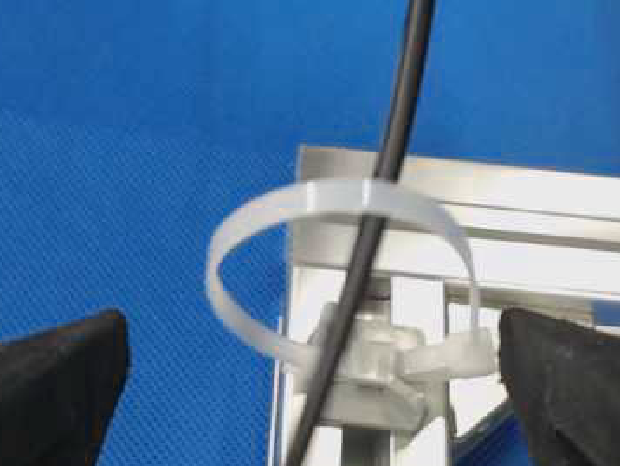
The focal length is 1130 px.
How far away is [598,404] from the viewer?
11.6cm

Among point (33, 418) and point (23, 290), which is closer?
point (33, 418)

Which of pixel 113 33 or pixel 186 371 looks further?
pixel 113 33

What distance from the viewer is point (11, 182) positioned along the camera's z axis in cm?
24.6

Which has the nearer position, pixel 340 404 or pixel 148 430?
pixel 340 404

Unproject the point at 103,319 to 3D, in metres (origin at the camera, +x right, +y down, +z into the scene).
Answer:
(-0.027, 0.011, 0.144)

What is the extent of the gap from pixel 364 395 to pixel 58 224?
87 mm

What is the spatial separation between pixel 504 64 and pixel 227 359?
0.354 ft

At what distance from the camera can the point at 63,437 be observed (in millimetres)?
130

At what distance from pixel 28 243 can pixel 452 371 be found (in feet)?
0.322

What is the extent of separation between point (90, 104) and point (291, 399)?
10.1 cm

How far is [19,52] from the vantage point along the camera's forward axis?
26.6cm

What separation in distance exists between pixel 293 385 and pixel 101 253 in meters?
0.066

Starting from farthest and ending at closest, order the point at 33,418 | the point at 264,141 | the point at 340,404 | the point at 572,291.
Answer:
the point at 264,141 → the point at 572,291 → the point at 340,404 → the point at 33,418

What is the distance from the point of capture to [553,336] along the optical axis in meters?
0.133

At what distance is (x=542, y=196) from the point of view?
0.219 metres

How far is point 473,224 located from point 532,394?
0.260 feet

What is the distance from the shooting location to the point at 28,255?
236 mm

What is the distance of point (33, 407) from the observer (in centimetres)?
11.7

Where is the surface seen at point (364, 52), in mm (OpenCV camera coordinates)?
(13, -44, 278)

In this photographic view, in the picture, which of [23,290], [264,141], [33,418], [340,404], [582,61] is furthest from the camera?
[582,61]

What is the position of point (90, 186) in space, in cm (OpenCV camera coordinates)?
(-4.8, -1.0, 24.8)

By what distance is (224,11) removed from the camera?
0.281 metres
